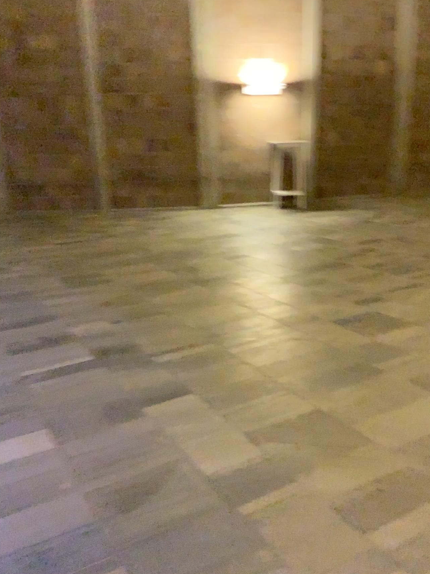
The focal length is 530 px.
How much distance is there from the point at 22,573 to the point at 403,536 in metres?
1.27

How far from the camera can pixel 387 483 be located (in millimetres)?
2064

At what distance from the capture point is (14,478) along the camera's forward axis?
2.21m

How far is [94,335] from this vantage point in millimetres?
3763

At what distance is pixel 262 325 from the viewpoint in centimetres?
380

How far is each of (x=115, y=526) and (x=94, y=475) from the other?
13.3 inches

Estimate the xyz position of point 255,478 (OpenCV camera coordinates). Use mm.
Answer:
(162, 772, 2140)

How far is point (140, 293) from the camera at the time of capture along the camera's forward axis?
4.70 meters

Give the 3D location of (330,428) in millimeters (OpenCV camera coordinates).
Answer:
(539, 659, 2474)

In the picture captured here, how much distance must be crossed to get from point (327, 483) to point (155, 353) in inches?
63.3

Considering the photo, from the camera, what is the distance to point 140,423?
2597 mm

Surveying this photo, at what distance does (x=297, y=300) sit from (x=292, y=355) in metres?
1.09

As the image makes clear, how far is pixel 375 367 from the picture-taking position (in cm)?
306

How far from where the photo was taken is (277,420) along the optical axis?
2.56 m

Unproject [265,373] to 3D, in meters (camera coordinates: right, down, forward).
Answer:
(0.29, 0.50, 3.07)

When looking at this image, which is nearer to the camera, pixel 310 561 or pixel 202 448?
pixel 310 561

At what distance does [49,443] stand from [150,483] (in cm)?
59

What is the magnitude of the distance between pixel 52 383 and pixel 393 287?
2886 mm

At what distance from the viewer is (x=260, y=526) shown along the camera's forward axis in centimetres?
187
